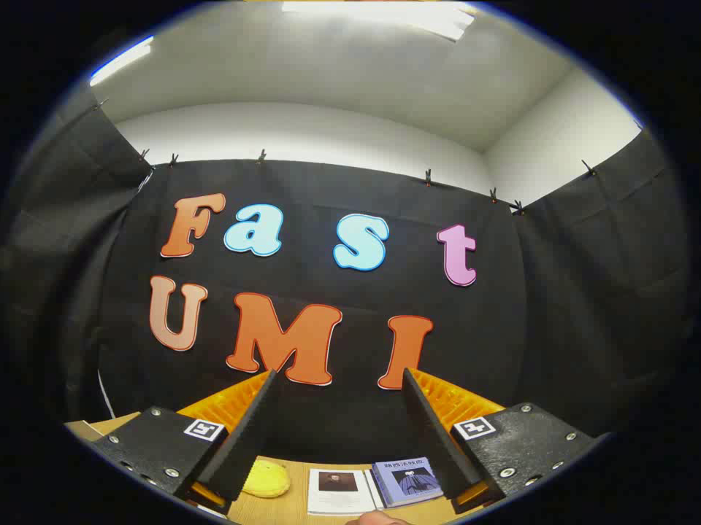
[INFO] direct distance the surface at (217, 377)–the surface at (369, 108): 2.51 meters
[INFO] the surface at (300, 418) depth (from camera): 0.61 meters
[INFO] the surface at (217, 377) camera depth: 0.63 meters
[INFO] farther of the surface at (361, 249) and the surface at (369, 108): the surface at (369, 108)
